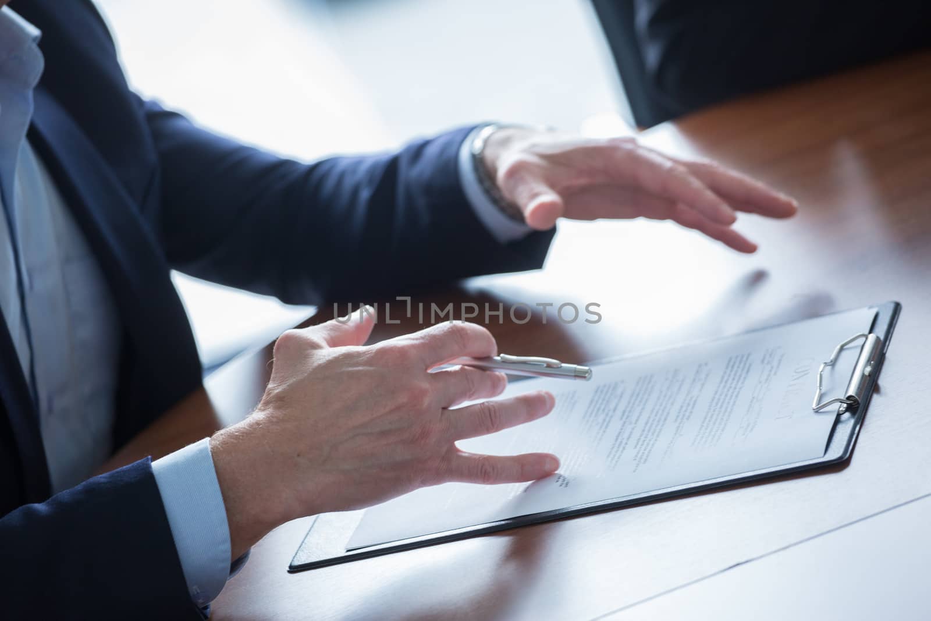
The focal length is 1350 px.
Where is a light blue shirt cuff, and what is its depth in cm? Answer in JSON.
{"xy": [196, 518], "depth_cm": 62.3}
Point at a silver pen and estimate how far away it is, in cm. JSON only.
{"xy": [526, 365], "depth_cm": 68.4}
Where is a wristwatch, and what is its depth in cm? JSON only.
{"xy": [487, 174], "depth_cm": 89.4}
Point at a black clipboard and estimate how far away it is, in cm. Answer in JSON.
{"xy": [837, 451], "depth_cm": 58.4}
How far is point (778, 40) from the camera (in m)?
1.09
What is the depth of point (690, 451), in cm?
62.1
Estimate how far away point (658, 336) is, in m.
0.74
